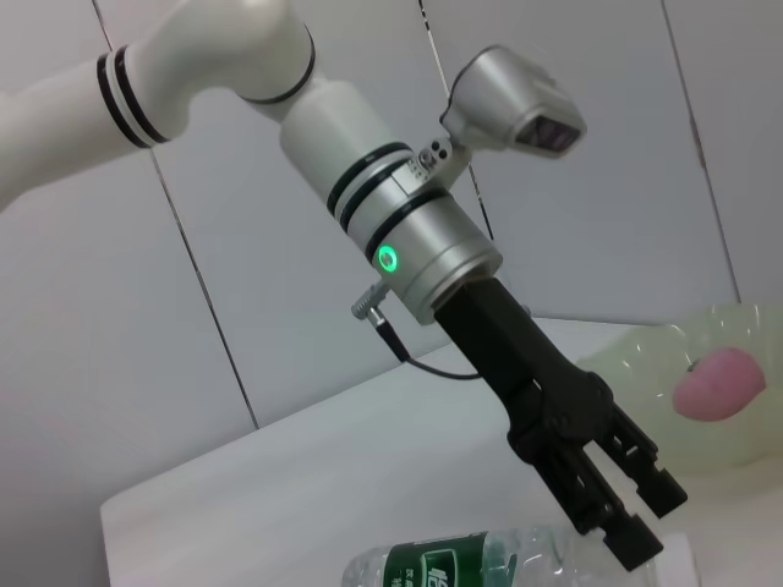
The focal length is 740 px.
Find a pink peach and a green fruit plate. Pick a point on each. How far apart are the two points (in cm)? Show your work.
Pink peach: pixel (723, 382), depth ≈ 52.4 cm
Green fruit plate: pixel (636, 362), depth ≈ 63.2 cm
Offset in the image plane ≈ 2.6 cm
Depth offset = 63.2 − 52.4 = 10.8 cm
Distance = √(offset in the image plane² + depth offset²) = √(2.6² + 10.8²) = 11.1 cm
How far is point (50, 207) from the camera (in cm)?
86.7
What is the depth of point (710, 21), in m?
0.630
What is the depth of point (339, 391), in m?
0.995
